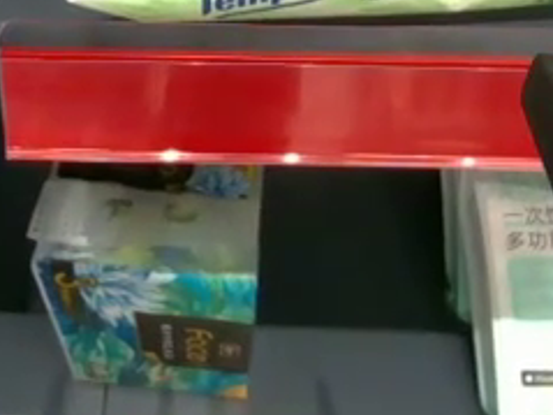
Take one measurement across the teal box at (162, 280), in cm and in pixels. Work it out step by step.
Real span ≈ 13.3 cm
Edges: (36, 276), (256, 283)
Apparent span = √((256 - 36)² + (283 - 276)²) = 220 px
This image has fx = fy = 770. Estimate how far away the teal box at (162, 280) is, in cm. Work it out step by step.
Depth = focal length · real span / apparent span = 770 · 13.3 / 220 = 46.5 cm
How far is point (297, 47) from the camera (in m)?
0.24
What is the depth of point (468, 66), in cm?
23.5
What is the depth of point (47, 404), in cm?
57.7
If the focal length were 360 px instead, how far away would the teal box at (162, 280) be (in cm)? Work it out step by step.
Depth = focal length · real span / apparent span = 360 · 13.3 / 220 = 21.8 cm
